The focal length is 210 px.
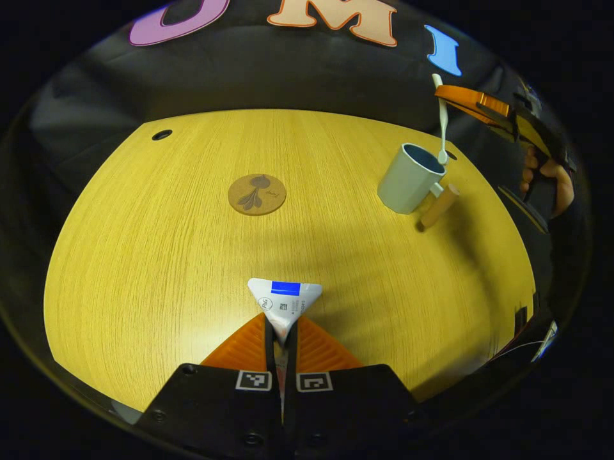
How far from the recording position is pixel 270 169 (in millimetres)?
278

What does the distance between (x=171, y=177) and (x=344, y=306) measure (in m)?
0.296

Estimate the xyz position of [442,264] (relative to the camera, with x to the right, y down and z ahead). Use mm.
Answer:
(191, 52, 237)

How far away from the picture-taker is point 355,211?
0.258 metres

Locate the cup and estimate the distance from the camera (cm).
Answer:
[410, 177], 22.5 cm

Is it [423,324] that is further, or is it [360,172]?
[360,172]

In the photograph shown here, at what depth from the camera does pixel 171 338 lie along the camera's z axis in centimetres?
13.1

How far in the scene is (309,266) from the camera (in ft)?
0.650

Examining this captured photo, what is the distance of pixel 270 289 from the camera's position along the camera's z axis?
12.8 cm

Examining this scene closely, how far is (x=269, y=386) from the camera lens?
5.4cm

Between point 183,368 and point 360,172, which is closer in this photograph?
point 183,368

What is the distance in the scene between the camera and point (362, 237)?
0.234m

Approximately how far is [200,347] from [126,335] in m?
0.088

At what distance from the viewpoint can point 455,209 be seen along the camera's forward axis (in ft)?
1.028

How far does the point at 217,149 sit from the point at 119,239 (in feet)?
0.714

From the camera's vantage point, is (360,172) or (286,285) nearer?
(286,285)

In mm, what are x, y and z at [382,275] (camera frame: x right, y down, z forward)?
(83, 55, 208)

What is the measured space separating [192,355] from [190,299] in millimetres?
62

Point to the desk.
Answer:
(164, 268)
